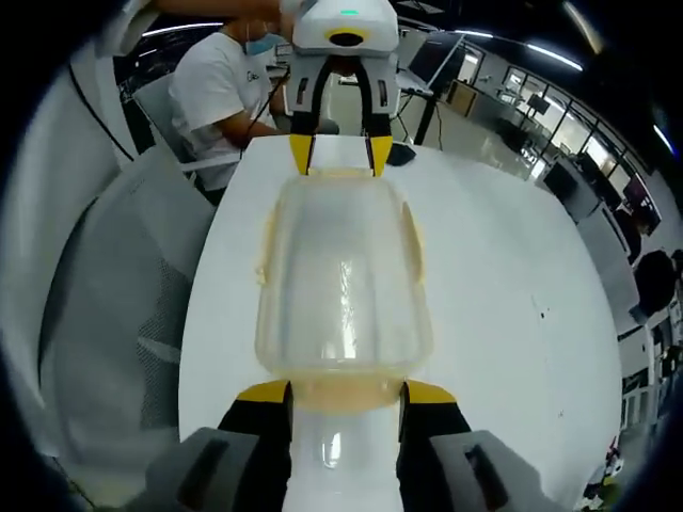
Q1. Work out how far the point at (330, 351) is from the camera's viewpoint.
A1. About 17.8 cm.

Q2. Can you tell how far the point at (279, 325) is from the camera?
A2. About 18.6 cm.

Q3. Assess if the point at (506, 393) is at a larger distance from the camera than the point at (313, 432).
A3. Yep.

Q4. How far into the scene is the point at (231, 255), counting from the camera?
A4. About 29.3 cm.

Q5. So how far is the point at (481, 185) from the point at (231, 255)?
A5. About 59.7 cm.

Q6. the camera and the point at (249, 344) more than 50 cm apart?
A6. Nope.

